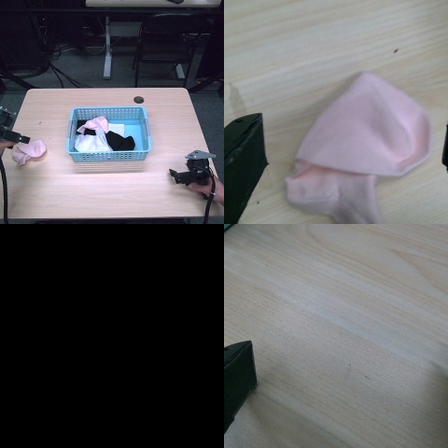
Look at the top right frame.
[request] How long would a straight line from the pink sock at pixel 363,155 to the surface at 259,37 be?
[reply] Approx. 13.2 centimeters.
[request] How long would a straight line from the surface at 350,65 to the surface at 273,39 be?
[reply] Approx. 7.0 centimeters.
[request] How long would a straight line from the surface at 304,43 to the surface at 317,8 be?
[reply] Approx. 3.4 centimeters.
